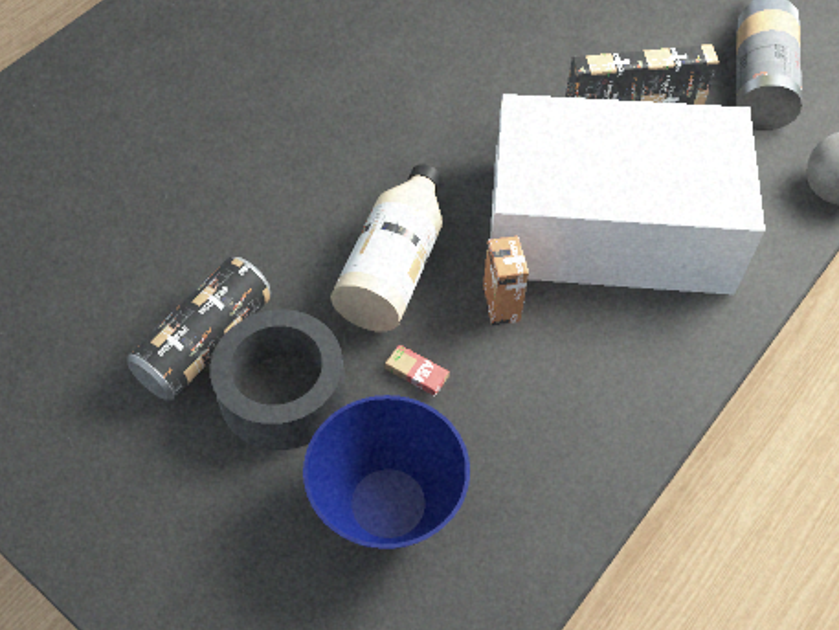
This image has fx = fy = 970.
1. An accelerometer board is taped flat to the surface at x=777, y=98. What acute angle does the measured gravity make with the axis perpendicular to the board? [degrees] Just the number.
90
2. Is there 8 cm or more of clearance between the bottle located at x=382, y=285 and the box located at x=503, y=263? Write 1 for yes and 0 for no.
0
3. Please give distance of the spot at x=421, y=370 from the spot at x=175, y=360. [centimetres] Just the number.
21
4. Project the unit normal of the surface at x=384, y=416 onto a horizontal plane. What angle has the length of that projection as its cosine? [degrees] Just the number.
22
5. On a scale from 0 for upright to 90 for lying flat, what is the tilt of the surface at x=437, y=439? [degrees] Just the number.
23
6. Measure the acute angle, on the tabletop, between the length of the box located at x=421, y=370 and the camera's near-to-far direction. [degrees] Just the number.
58
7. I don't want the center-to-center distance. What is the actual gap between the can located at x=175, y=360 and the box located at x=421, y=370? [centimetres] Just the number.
12
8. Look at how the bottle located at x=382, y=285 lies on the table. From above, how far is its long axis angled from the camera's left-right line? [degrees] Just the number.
71
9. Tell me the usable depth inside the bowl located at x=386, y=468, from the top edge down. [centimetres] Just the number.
7
